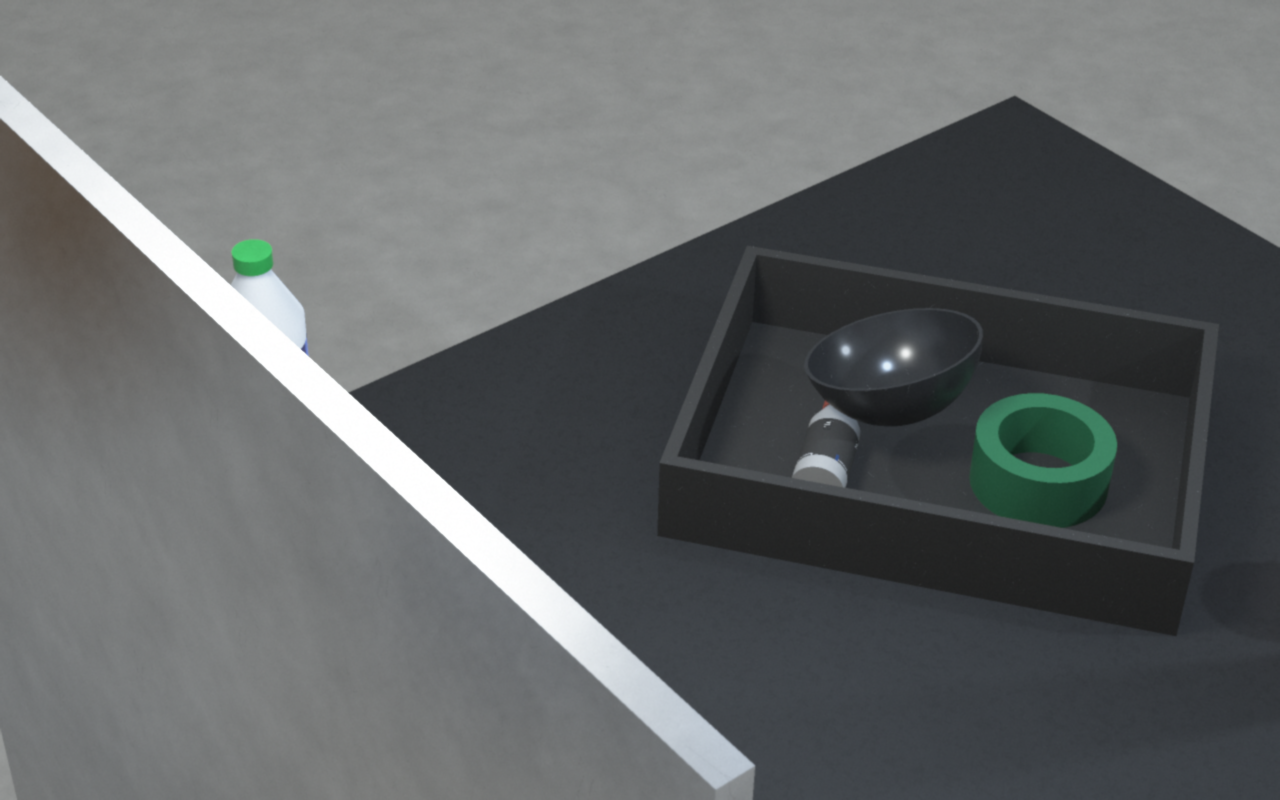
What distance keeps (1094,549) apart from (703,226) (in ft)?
6.690

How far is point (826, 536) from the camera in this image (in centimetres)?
168.3

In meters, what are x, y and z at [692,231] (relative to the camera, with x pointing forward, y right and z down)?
(3.599, 0.085, -0.273)

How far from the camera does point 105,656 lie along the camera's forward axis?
1478 millimetres

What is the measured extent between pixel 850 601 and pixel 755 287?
354mm

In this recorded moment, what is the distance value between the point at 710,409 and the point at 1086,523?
0.313 metres

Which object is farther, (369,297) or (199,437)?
(369,297)

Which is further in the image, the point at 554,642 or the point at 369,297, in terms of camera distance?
the point at 369,297

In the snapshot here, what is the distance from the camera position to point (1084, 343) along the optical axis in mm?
1866

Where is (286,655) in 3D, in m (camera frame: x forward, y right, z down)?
(1.189, -0.189, 0.137)

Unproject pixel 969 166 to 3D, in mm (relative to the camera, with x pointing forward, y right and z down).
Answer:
(2152, 320, -227)

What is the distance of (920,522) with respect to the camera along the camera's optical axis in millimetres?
1651

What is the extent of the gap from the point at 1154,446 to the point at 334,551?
3.084 ft

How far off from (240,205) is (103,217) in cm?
251.9

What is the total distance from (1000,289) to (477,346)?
1.471ft

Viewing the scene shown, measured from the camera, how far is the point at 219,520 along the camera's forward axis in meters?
1.191

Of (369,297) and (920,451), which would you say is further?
(369,297)

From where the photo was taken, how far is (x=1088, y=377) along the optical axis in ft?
6.189

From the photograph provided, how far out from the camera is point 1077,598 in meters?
1.656

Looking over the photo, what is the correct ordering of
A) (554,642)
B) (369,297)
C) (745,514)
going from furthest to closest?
(369,297) > (745,514) > (554,642)

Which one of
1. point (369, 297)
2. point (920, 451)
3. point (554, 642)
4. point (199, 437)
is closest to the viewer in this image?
point (554, 642)

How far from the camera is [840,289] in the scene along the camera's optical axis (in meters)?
1.898

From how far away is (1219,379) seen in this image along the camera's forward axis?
189.7cm
